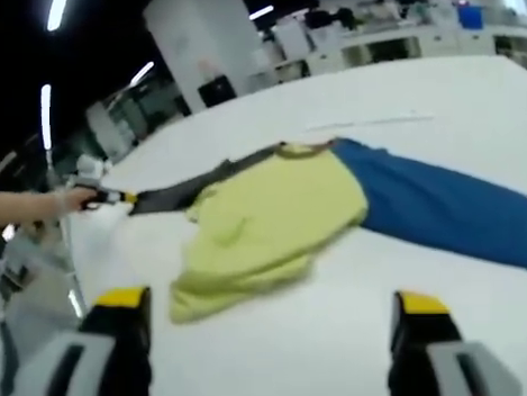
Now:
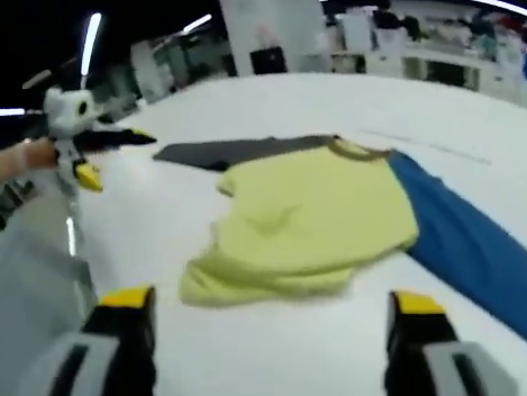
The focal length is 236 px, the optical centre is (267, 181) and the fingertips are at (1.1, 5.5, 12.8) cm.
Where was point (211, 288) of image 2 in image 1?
[192, 304]
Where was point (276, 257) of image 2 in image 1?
[239, 262]
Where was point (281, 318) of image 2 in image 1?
[254, 314]
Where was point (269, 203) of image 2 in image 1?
[229, 219]
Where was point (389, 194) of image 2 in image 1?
[336, 179]
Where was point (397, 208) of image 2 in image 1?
[345, 189]
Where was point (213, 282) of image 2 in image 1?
[192, 298]
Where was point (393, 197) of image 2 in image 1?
[341, 180]
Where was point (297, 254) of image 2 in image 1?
[256, 255]
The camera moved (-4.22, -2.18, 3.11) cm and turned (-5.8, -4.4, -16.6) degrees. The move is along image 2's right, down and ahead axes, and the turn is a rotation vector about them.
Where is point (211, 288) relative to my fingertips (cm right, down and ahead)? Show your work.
In image 1: (192, 304)
Lens distortion: too large to triangulate
Estimated depth ≈ 22.2 cm
Right of the camera ≈ -5.7 cm
Down from the camera ≈ 11.0 cm
From the fingertips = (right, down, depth) − fingertips = (-5.7, 11.0, 22.2) − (1.1, 5.5, 12.8) = (-6.8, 5.5, 9.4) cm
Between the fingers? no
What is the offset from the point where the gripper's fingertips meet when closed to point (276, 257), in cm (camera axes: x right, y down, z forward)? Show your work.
In image 1: (239, 262)
Lens distortion: too large to triangulate
Estimated depth ≈ 22.9 cm
Right of the camera ≈ 1.0 cm
Down from the camera ≈ 7.6 cm
From the fingertips = (right, down, depth) − fingertips = (1.0, 7.6, 22.9) − (1.1, 5.5, 12.8) = (-0.1, 2.1, 10.1) cm
Between the fingers? no
